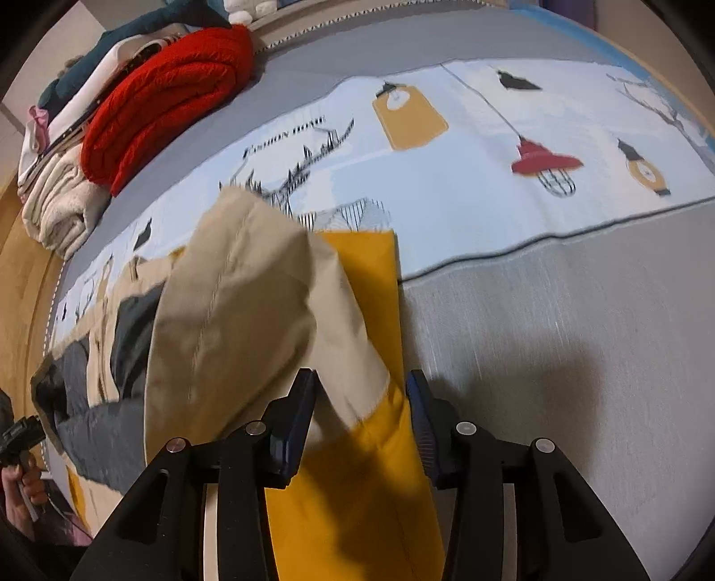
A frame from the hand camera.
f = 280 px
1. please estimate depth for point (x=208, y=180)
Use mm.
Around 320 mm
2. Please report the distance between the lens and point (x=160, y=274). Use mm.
Around 219 mm
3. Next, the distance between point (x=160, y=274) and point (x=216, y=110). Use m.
Around 0.516 m
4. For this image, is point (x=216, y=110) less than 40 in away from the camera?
Yes
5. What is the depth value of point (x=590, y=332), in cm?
Around 11.8 cm
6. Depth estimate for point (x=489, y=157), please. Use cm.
Around 18.1 cm
